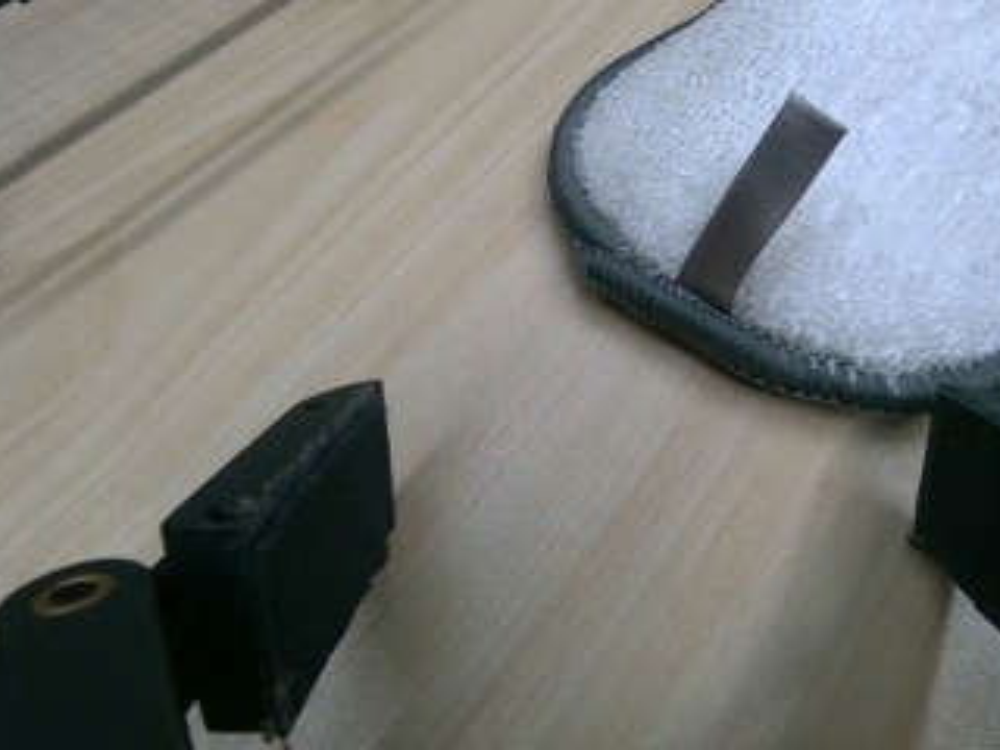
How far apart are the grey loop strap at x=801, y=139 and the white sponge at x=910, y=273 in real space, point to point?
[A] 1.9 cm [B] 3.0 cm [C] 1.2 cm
[B]

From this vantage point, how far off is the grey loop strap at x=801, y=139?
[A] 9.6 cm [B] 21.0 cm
[A]

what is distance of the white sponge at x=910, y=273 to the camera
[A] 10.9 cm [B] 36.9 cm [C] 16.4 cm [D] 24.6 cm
[A]

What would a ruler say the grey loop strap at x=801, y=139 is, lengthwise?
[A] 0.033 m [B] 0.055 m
[A]

